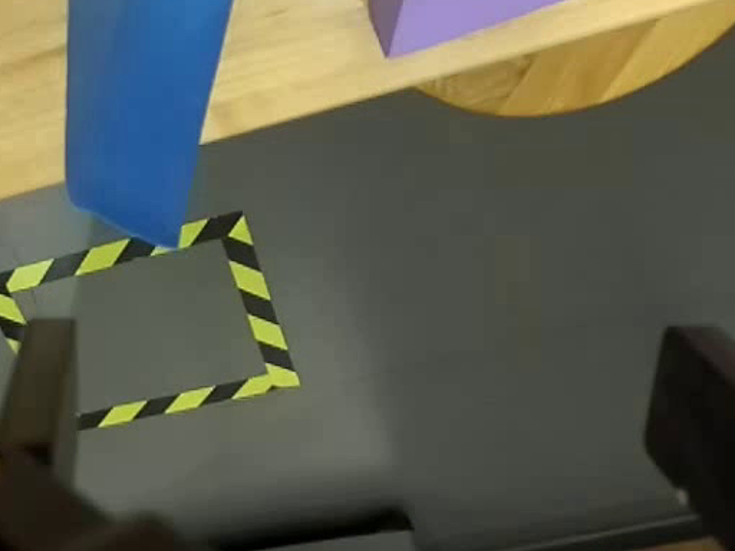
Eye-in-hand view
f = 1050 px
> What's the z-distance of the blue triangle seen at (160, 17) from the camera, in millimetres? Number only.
309
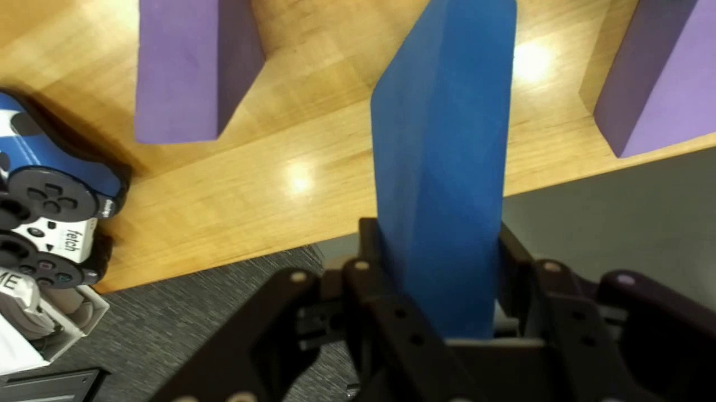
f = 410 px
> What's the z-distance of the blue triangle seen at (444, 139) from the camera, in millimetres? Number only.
140
